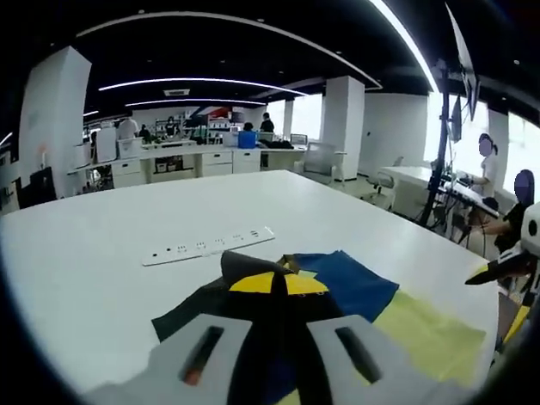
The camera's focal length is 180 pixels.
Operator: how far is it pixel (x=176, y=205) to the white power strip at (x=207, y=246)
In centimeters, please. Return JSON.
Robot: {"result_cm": 25.6}
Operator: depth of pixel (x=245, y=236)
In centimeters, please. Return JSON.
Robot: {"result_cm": 40.1}
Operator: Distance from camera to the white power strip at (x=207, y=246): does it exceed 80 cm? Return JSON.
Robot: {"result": false}
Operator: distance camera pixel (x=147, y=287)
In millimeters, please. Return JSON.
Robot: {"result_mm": 223}
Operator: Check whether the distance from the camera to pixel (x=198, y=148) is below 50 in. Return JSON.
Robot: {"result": false}
